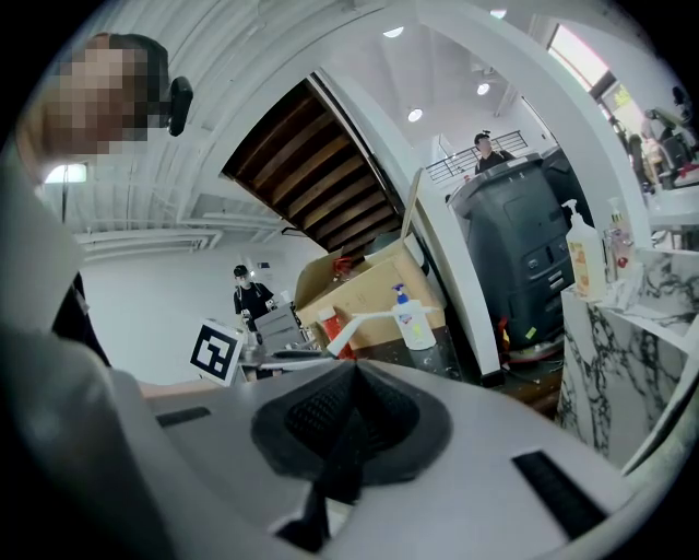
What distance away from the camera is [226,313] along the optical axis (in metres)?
2.052

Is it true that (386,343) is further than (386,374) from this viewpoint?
Yes

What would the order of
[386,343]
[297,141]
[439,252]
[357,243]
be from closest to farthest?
[386,343] → [439,252] → [297,141] → [357,243]

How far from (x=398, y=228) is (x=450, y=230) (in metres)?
1.928

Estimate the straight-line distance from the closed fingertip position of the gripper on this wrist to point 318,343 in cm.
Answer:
59.4

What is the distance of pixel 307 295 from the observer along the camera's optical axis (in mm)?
815

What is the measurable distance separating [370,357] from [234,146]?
1.916 meters

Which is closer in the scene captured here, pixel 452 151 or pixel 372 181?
pixel 372 181

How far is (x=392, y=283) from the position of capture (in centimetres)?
50.4

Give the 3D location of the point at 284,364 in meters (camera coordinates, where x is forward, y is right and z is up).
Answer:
(0.182, -0.087, -0.109)

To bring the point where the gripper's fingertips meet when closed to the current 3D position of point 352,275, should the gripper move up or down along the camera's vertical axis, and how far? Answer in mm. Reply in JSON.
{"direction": "up", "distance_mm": 67}

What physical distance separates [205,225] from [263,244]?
128.0cm

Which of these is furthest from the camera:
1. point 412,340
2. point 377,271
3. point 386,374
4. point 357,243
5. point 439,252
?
point 357,243

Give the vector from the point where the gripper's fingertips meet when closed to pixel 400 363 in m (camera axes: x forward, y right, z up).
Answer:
(0.310, 0.134, -0.186)

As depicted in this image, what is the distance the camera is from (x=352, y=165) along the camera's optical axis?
1.613 meters

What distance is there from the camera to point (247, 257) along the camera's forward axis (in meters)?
2.676

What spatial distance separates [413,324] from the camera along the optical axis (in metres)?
0.425

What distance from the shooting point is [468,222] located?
74.7 cm

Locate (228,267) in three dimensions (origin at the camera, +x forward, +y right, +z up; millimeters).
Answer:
(2333, -2072, 166)

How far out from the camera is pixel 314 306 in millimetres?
655

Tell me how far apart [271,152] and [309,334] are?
1821 mm

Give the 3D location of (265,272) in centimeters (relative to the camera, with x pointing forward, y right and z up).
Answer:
(288.9, -166.8, 8.7)

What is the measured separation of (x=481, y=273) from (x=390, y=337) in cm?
64.9

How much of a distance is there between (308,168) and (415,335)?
187.9 centimetres

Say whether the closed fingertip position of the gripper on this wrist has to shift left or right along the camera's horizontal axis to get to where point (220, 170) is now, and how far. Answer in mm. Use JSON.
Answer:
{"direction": "left", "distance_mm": 1323}

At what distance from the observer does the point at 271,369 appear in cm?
17.4

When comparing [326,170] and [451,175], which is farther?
[451,175]
